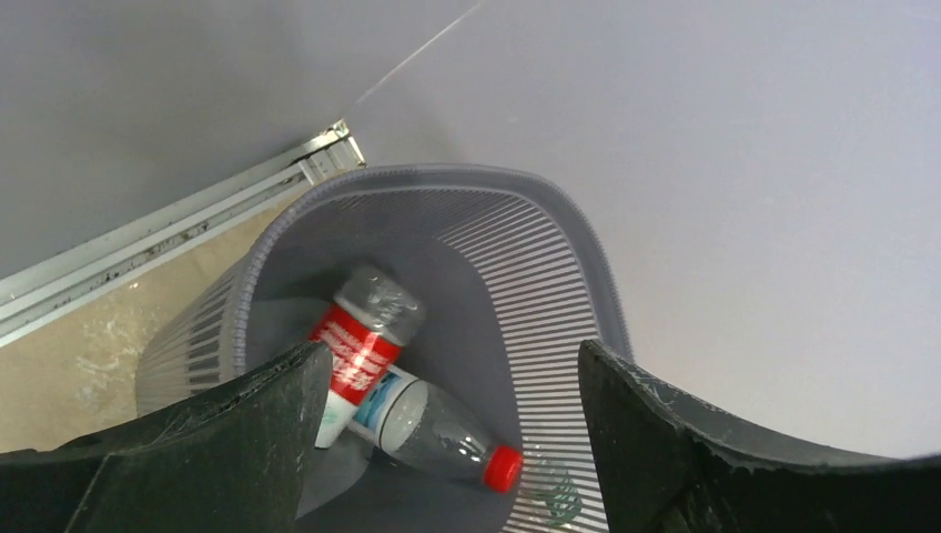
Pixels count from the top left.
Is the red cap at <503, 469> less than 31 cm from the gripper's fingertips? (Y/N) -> Y.
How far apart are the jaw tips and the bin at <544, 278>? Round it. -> About 8 in.
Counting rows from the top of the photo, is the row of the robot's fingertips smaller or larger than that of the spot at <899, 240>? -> Larger.
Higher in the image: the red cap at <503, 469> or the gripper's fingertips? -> The gripper's fingertips.
